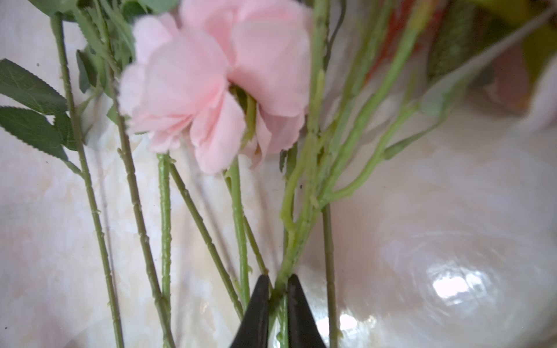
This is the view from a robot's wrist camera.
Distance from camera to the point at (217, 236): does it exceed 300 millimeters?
No
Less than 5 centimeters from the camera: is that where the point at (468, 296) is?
No
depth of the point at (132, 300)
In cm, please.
16.0 centimeters
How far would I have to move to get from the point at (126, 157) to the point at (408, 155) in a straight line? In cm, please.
19.1 centimeters
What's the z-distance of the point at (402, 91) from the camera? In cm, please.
8.6 centimeters
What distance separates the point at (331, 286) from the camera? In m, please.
0.101 meters
